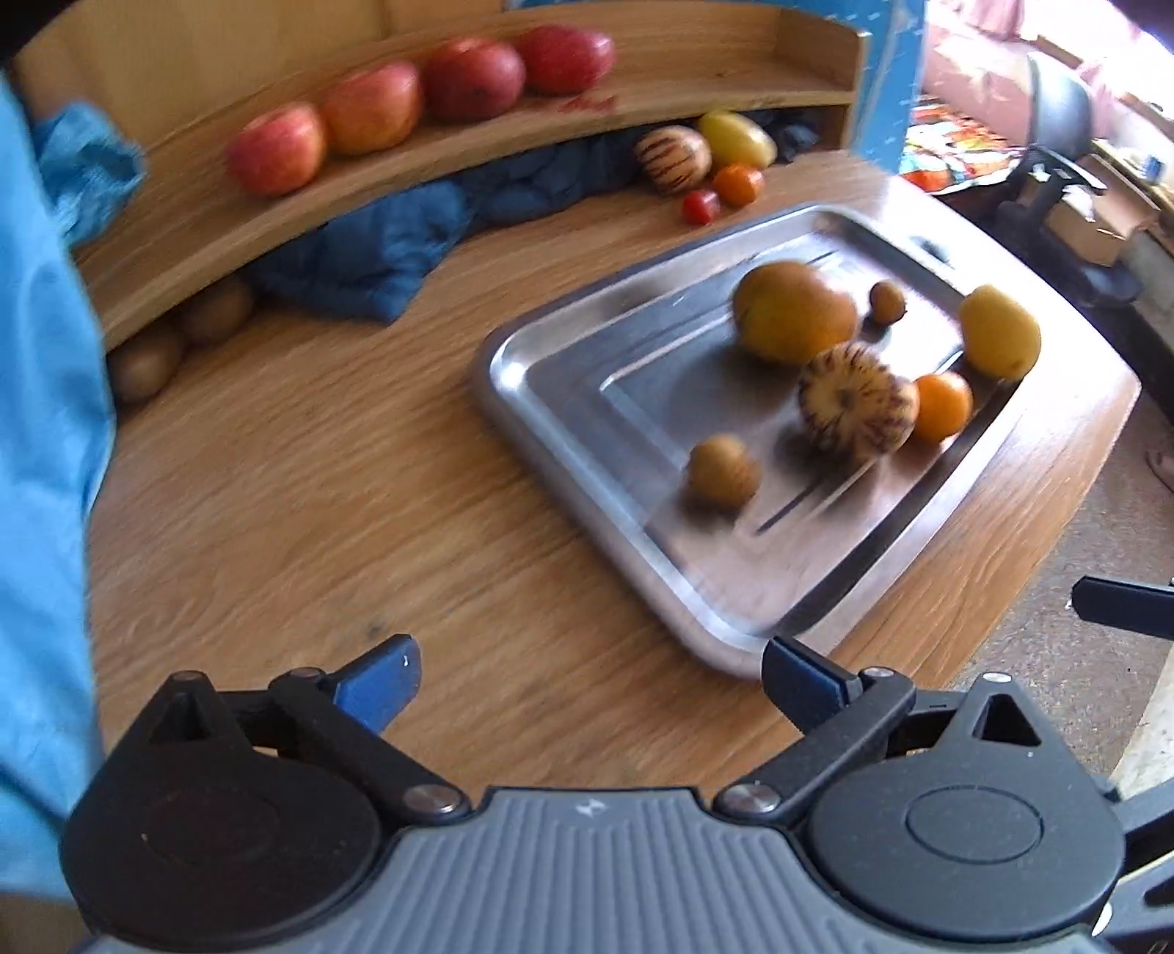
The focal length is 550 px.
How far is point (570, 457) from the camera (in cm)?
21.9
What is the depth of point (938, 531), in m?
0.194
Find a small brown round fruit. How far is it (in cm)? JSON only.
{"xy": [723, 472], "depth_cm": 20.1}
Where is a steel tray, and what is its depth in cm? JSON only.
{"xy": [605, 382], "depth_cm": 25.3}
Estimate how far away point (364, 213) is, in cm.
26.3
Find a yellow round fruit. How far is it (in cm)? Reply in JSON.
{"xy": [943, 395], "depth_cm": 21.1}
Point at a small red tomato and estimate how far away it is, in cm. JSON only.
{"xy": [703, 203], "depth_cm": 31.7}
